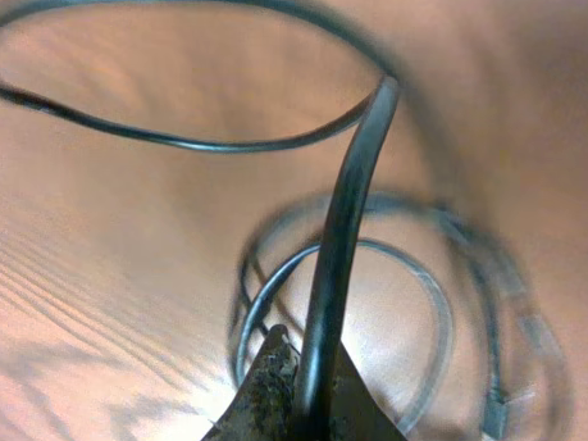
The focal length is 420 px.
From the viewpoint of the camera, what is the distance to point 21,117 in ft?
1.089

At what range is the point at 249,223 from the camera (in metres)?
0.284

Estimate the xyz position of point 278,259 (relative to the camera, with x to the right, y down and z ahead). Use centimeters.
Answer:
(-1.0, 2.6, 27.8)

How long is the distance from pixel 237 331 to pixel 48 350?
0.147 meters

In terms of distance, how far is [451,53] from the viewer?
0.889ft

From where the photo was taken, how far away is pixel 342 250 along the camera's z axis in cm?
7.5

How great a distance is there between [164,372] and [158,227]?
10.0 cm

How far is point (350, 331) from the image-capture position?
0.864 ft

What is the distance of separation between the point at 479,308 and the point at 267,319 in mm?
132

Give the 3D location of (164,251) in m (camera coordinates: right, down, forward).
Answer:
(-0.091, 0.022, 0.294)

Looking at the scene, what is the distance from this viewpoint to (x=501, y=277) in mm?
250

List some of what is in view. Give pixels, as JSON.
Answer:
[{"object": "black cable", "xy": [336, 230]}]

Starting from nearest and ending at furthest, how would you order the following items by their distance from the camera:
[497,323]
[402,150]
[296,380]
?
[296,380], [497,323], [402,150]

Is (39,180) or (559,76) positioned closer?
(559,76)

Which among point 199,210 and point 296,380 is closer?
point 296,380

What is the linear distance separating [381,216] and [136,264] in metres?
0.175

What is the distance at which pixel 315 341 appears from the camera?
0.225 feet

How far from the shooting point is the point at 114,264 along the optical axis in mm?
300
